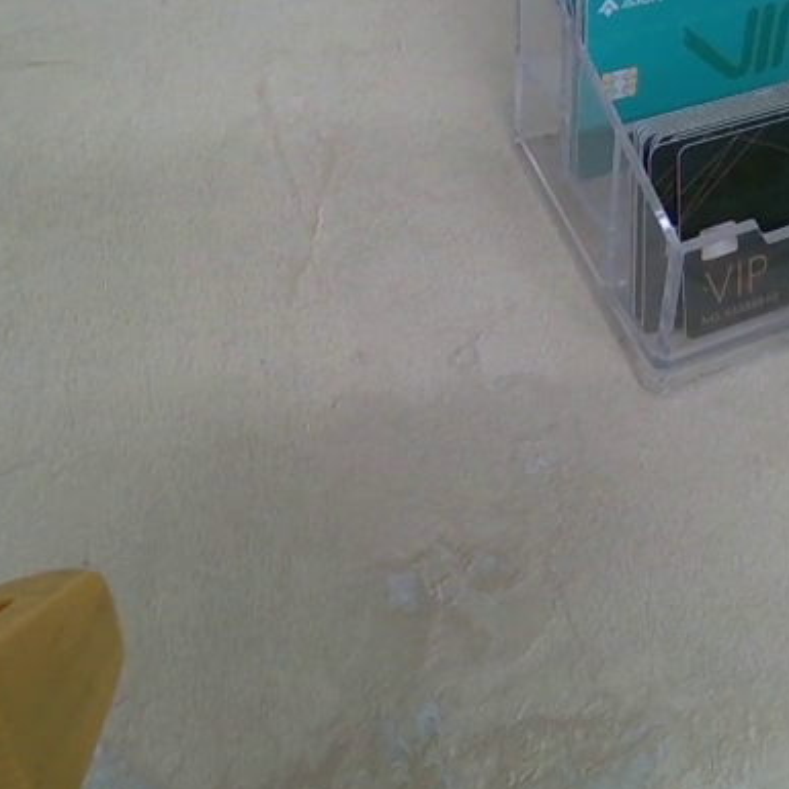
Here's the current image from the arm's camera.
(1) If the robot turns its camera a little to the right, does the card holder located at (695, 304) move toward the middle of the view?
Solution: yes
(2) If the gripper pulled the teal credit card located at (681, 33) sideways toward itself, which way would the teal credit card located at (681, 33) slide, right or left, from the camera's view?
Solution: left
